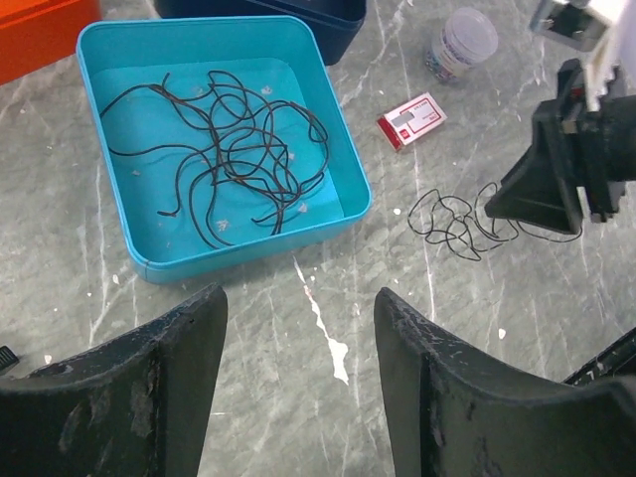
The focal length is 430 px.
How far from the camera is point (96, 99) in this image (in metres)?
0.338

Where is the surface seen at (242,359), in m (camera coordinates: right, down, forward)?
(-0.058, 0.093, 0.330)

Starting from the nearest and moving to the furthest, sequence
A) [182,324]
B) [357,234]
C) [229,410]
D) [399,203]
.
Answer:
[182,324] → [229,410] → [357,234] → [399,203]

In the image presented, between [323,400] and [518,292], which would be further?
[518,292]

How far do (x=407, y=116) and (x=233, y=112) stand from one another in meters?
0.175

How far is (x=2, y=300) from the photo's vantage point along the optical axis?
28.4cm

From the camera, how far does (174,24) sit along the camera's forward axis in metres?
0.322

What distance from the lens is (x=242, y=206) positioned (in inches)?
14.12

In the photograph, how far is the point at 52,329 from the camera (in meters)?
0.290

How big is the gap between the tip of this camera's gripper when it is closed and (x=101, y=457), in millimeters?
91

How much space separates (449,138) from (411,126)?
0.197 feet

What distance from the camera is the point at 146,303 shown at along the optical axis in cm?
31.5

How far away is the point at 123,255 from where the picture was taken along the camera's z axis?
0.319m

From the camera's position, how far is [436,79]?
482 millimetres

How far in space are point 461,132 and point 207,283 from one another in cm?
32.1

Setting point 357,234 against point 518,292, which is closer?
point 357,234

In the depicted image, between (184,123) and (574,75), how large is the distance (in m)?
0.292

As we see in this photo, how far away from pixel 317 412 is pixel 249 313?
9.5 centimetres

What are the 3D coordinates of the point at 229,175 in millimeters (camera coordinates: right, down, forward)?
(-75, -53, 361)

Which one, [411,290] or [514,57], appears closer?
[411,290]

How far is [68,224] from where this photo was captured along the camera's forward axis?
1.020 feet

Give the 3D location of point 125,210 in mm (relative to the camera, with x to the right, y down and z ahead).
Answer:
(-146, -21, 325)

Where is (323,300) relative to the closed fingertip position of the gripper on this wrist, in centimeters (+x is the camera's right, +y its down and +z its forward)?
(1.1, 3.5, 21.7)

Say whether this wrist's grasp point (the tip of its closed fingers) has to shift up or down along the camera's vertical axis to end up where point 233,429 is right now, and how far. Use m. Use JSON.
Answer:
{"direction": "down", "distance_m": 0.123}

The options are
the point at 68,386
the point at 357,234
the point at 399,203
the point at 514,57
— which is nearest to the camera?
the point at 68,386

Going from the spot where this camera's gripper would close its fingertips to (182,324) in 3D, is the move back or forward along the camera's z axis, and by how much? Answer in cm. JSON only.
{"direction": "back", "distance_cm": 4.7}

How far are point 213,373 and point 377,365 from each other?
10.33 inches
